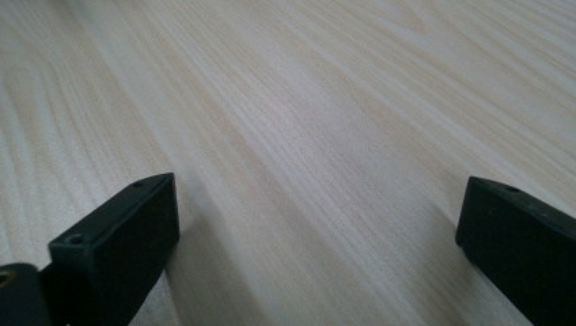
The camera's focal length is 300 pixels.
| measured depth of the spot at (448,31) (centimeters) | 14.2 |
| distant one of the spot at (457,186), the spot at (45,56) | spot at (45,56) |
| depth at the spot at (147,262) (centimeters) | 6.5 |
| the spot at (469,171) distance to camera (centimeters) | 10.7 |
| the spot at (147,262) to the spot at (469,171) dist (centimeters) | 10.8 |
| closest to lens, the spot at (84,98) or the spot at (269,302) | spot at (269,302) |
